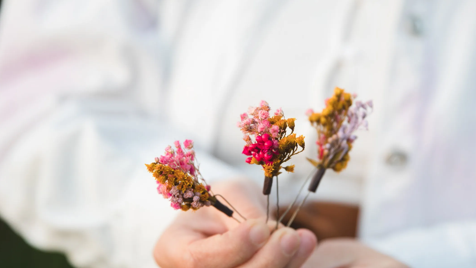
### How broad is the flower hairpin at [333, 138]?
(1) 13 centimeters
(2) 6 centimeters
(3) 27 centimeters
(4) 3 centimeters
4

### How far is the flower hairpin at [333, 138] from me, looking through this camera?
(1) 77 centimeters
(2) 21 centimeters
(3) 145 centimeters
(4) 41 centimeters
4

